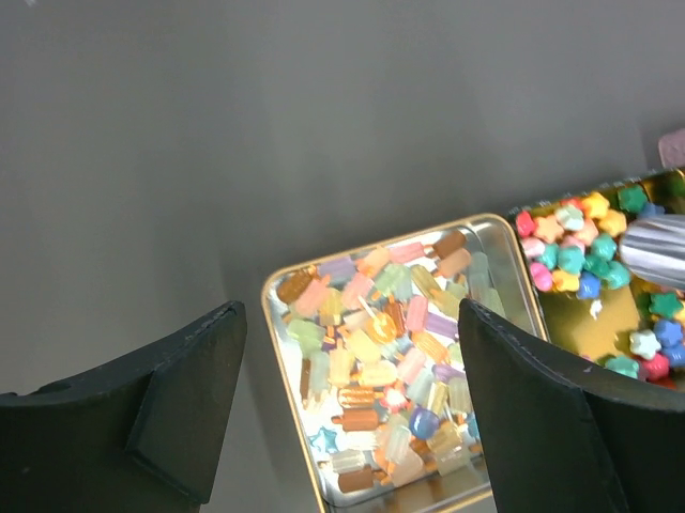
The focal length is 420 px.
From the viewpoint of this photo, pixel (121,265) is 12.0 inches away.
The distance between the lens and the table located at (321,128) is 13.3 inches.
From the viewpoint of this photo, the candies located at (375,363) is 12.5 inches away.
Pixel (286,172) lies at roughly 13.0 inches from the camera.
Measured from the camera, pixel (170,465) is 3.5 inches away.
The z-distance from the camera to pixel (152,381) is 3.2 inches.
The real-world distance between the table located at (321,128) and the candies located at (375,363) is approximately 7.5 inches.
The segment joining pixel (170,465) and pixel (152,381) has a length of 0.9 inches.
